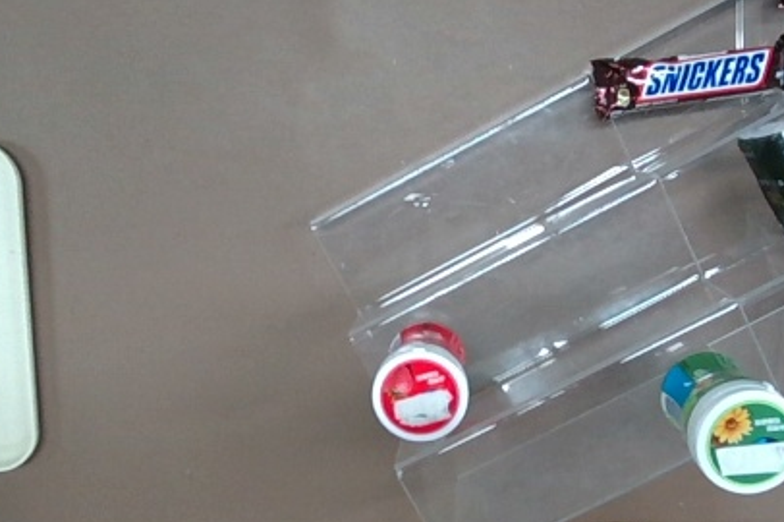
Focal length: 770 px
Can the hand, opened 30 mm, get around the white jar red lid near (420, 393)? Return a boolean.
false
